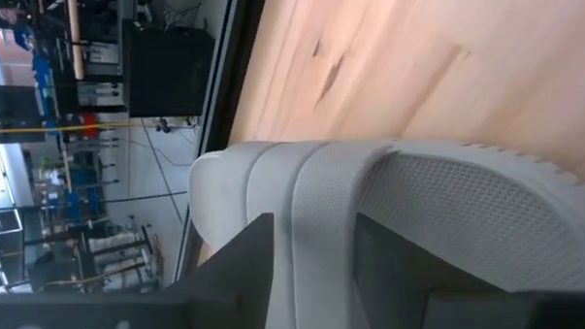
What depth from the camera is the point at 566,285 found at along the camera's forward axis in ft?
0.276

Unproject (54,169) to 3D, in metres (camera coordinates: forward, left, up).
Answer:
(4.503, 3.497, -0.072)

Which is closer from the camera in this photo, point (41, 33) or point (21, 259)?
point (41, 33)

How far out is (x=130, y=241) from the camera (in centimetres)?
447.2

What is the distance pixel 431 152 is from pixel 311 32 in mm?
104

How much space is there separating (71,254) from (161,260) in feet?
3.828

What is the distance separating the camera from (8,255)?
3735mm

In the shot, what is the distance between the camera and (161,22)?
7.689 feet

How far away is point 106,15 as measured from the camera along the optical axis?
2125mm

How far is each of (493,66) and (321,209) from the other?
0.073 meters

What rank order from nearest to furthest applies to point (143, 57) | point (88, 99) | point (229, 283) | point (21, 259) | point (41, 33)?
point (229, 283) < point (143, 57) < point (41, 33) < point (88, 99) < point (21, 259)

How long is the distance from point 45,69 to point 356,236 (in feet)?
10.033

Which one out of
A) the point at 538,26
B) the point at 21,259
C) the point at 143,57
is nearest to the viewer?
the point at 538,26

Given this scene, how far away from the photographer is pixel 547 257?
86 millimetres

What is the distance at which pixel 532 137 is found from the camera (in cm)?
9.7

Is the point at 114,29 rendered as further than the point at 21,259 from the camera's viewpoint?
No

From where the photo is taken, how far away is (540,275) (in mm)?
88

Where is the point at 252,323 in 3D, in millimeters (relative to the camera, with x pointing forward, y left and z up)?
(68, 9, -35)

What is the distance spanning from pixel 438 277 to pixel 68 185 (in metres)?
5.608

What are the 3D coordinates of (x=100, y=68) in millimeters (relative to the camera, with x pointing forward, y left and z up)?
(2313, 1439, 719)

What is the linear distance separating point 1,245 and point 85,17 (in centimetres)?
344.2

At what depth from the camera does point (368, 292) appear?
0.088m

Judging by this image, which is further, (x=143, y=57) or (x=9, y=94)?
(x=9, y=94)
